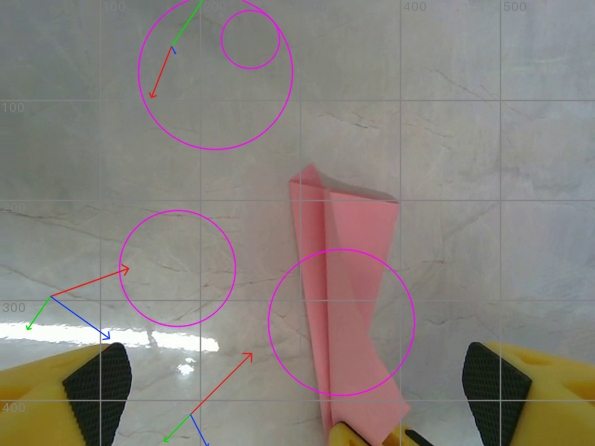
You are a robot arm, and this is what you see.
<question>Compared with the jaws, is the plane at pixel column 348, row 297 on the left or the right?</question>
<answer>Right.</answer>
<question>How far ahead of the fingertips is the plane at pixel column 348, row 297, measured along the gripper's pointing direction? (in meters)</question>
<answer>Roughly 0.096 m.</answer>
